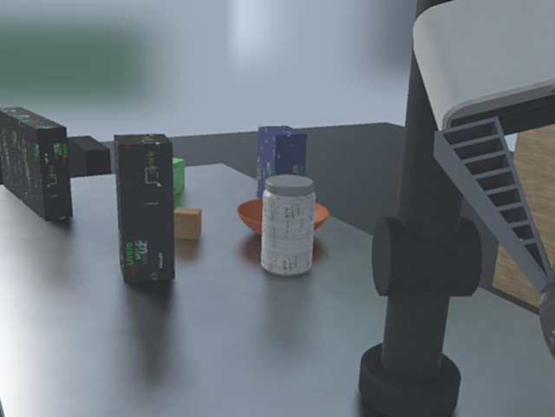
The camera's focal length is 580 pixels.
### I'd like to know which is nearer the camera: the jar located at (288, 224) or the box located at (279, 154). Answer in JSON.
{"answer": "jar"}

### Order the spot at (77, 282) and the block located at (187, 223) by distance to the camera: which is closest? Answer in JSON.
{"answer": "spot at (77, 282)"}

### What is the true 3D distance from the spot at (77, 282) to the box located at (279, 154) in millimetres? Answer in JSON.
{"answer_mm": 491}

### Which is the closer of the two, the spot at (441, 258) or the spot at (368, 242)? Answer in JSON.
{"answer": "spot at (441, 258)"}

### Please report the distance between the lens and the spot at (64, 226). Report lengths in millimetres. Answer in JSON.
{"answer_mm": 1057}

### Estimate how far from the lens the spot at (323, 246) is. Report lengths in millimetres. Answer in JSON.
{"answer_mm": 1009}

